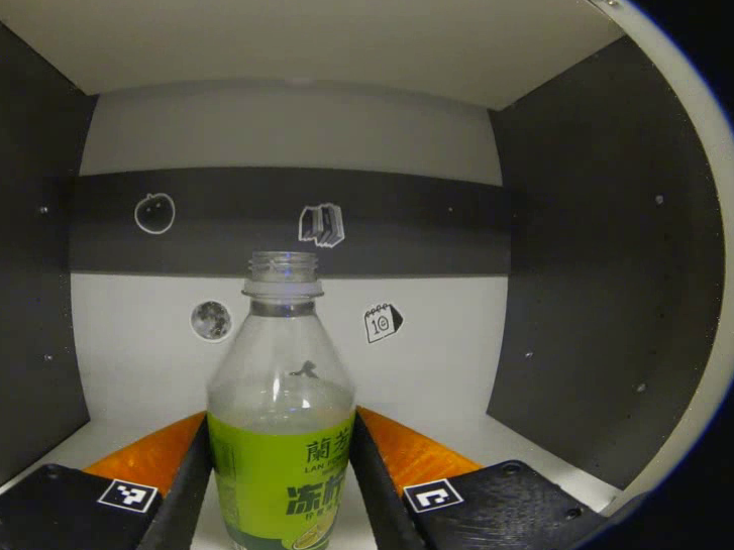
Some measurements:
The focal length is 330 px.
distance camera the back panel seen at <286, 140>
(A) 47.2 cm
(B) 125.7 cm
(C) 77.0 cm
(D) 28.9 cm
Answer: (D) 28.9 cm
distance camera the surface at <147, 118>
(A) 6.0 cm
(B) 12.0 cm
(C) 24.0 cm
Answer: (C) 24.0 cm
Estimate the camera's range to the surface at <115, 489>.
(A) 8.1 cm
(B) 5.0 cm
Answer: (B) 5.0 cm
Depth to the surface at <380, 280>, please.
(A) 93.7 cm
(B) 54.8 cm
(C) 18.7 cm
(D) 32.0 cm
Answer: (D) 32.0 cm
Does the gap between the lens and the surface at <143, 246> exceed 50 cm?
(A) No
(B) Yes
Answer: (A) No
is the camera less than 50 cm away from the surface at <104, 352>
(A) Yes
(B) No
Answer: (A) Yes
